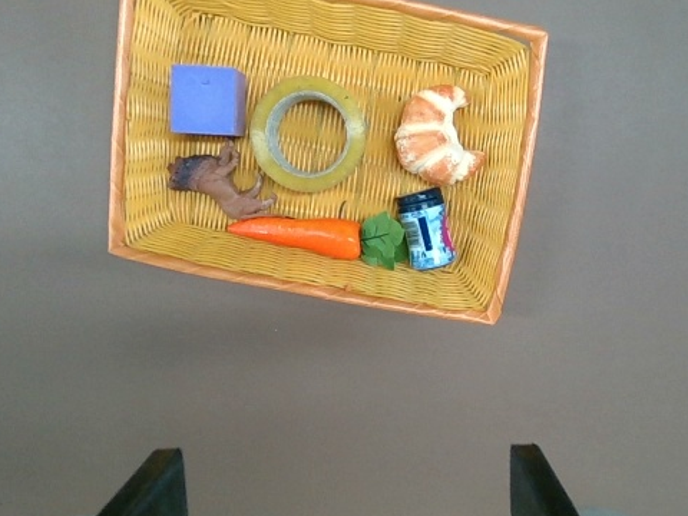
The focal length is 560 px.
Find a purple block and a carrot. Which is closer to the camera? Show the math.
Purple block: at (205, 93), depth ≈ 51.8 cm
Carrot: at (333, 237), depth ≈ 57.3 cm
Depths: 51.8 < 57.3
Closer to the camera: purple block
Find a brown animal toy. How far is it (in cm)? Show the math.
Pixel: (197, 172)
Endpoints: (194, 156), (246, 217)
Size in the image = sqrt((246 - 194)^2 + (217 - 156)^2) = 80 px
Real size ≈ 8.1 cm
Depth = focal length * real size / size in the image = 560 * 8.1 / 80 = 56.7 cm
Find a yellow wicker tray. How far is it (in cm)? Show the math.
Pixel: (187, 13)
Endpoints: (115, 103), (529, 179)
Size in the image = sqrt((529 - 115)^2 + (179 - 103)^2) = 421 px
Real size ≈ 39.9 cm
Depth = focal length * real size / size in the image = 560 * 39.9 / 421 = 53.1 cm
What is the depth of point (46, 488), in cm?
64.1
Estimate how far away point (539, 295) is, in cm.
61.4
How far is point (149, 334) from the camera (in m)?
0.616
